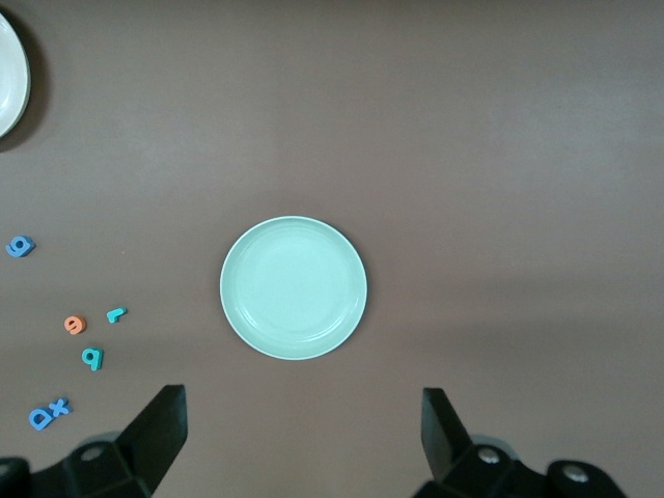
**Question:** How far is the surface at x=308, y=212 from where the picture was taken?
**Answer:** about 55.1 centimetres

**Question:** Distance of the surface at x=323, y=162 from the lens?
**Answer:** about 54.2 centimetres

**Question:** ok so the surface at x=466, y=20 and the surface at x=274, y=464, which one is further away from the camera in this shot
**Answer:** the surface at x=274, y=464

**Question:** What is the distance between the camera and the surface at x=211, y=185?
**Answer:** about 55.0 centimetres

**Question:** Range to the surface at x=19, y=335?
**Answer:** about 58.5 centimetres

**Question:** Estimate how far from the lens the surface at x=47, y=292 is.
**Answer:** about 57.6 centimetres

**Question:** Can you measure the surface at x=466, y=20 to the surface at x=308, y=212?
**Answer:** about 32.2 centimetres

